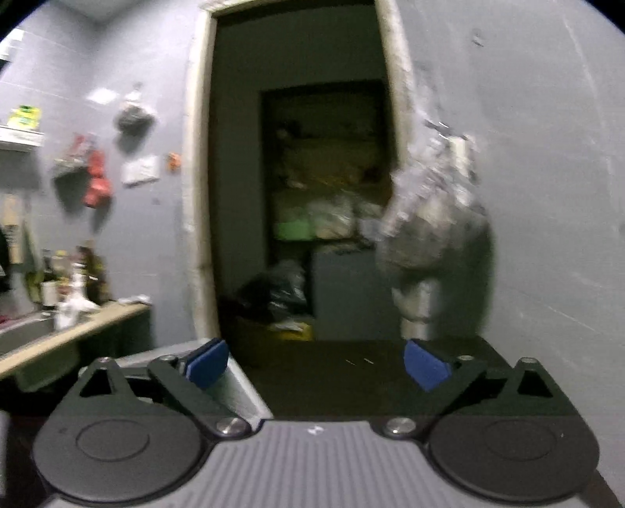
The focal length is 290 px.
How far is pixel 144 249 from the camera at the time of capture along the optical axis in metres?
0.97

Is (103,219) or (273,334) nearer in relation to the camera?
(103,219)

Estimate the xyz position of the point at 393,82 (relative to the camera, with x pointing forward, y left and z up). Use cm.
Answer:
(79.5, -25.8, 63.8)

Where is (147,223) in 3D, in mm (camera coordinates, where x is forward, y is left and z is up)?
(956, 644, 188)

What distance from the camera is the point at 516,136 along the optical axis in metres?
0.38

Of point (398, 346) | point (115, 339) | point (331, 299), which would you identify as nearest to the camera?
point (398, 346)

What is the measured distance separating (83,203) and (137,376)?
1.41m

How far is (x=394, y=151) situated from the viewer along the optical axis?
1.93 m

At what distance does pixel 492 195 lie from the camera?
1.724 ft

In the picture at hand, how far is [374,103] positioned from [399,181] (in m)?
1.74

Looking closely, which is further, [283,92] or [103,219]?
[283,92]

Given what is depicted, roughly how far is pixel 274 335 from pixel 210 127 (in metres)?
1.29

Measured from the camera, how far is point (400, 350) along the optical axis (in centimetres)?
58.6

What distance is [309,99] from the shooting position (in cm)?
199.1

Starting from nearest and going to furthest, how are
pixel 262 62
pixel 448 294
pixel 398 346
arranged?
pixel 398 346 < pixel 448 294 < pixel 262 62

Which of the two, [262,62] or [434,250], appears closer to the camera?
[434,250]

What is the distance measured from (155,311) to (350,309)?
83.4 centimetres

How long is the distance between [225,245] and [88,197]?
124.1cm

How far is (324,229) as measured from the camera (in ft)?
6.99

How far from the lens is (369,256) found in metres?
1.25

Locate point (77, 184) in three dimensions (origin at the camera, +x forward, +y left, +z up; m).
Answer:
(0.975, 1.136, 0.420)

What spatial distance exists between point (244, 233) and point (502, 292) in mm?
1873

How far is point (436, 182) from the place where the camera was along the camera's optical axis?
54.2 cm
